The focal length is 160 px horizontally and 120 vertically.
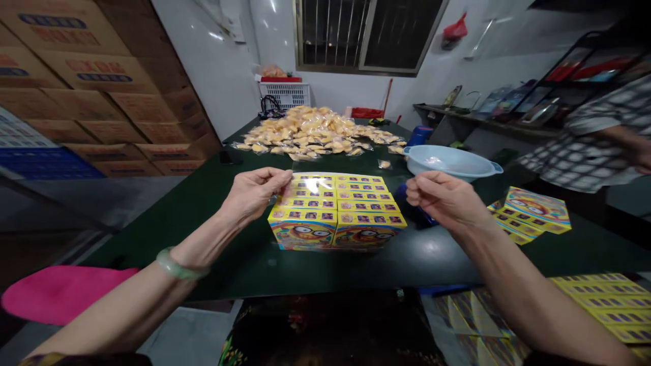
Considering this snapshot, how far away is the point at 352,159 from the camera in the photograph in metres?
0.783

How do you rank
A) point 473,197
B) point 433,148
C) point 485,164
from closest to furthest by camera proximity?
point 473,197
point 485,164
point 433,148

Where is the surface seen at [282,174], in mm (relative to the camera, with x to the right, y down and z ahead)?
(-60, -12, 230)

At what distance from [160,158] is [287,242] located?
2013 mm

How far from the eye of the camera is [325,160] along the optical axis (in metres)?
0.748

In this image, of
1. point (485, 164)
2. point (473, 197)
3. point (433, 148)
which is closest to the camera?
point (473, 197)

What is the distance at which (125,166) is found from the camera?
1.588 meters

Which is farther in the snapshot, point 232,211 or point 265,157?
point 265,157

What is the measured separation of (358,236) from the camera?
26.9 cm

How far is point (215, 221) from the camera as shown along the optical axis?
0.195 metres

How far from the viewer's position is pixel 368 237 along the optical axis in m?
0.272

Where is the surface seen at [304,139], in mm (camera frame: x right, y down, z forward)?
(-106, -290, 850)

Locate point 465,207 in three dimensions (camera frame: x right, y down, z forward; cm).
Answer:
(16.4, 4.1, 18.6)

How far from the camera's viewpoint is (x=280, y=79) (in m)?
1.315

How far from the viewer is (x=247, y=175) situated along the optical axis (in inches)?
8.71

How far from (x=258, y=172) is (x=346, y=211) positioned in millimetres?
155

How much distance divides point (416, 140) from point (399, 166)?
19.0cm

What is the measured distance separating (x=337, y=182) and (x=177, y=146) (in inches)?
70.13

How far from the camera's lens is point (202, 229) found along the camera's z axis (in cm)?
19.2

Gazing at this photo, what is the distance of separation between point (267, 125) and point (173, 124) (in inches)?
37.02

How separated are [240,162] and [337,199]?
558 millimetres

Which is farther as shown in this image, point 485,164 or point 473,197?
point 485,164
